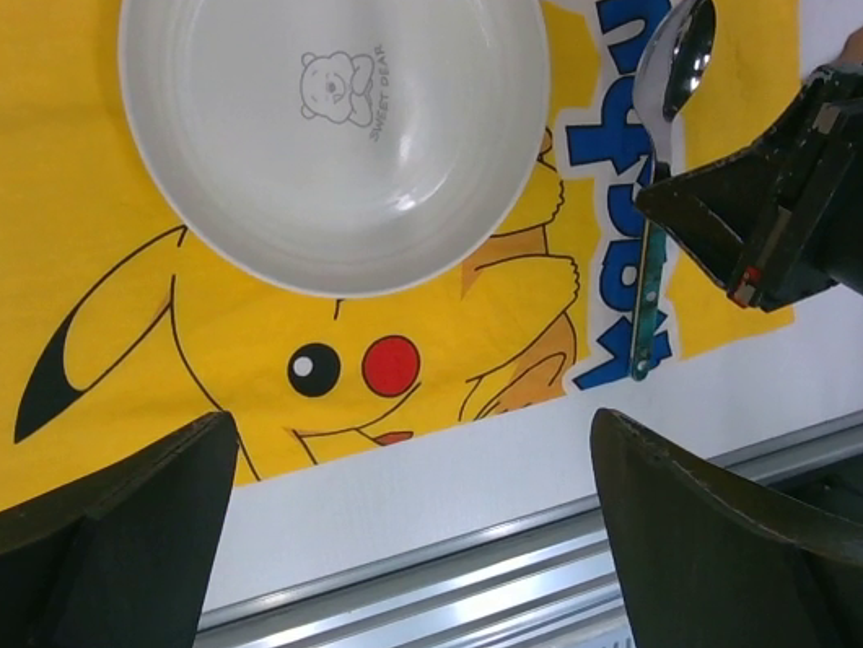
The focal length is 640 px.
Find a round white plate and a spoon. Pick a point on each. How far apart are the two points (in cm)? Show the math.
Round white plate: at (336, 108), depth ~ 31.1 cm
Spoon: at (676, 59), depth ~ 30.5 cm
Gap across the image ~ 16.7 cm
Depth gap = 31.1 - 30.5 = 0.6 cm
Distance = sqrt(gap across the image**2 + depth gap**2) = sqrt(16.7**2 + 0.6**2) = 16.7 cm
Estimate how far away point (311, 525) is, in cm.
37.7
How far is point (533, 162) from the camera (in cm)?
32.5
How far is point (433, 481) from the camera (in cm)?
39.4
